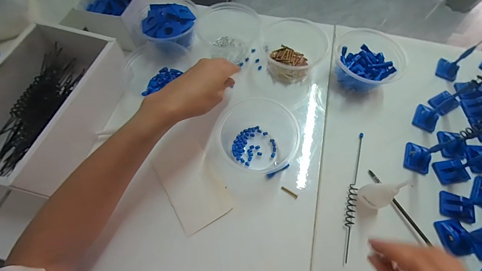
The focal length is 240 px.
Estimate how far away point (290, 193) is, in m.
0.343
